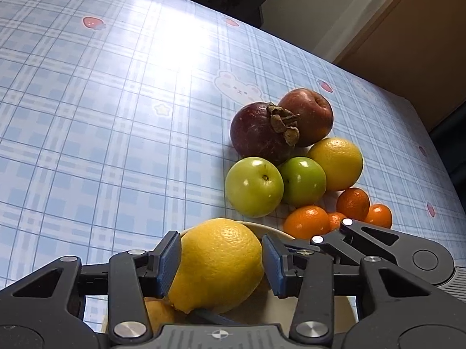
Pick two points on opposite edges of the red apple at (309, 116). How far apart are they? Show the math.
Real size: about 5.7 cm
Edges: (297, 88), (320, 139)
Size in the image = sqrt((320 - 297)^2 + (139 - 88)^2) = 56 px
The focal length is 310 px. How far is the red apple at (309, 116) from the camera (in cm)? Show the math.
Distance = focal length * real size / size in the image = 310 * 5.7 / 56 = 31.6 cm
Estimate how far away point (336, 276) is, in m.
0.091
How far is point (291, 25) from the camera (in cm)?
124.0
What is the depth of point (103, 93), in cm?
25.9
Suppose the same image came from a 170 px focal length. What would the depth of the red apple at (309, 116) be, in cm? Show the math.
Distance = focal length * real size / size in the image = 170 * 5.7 / 56 = 17.3 cm
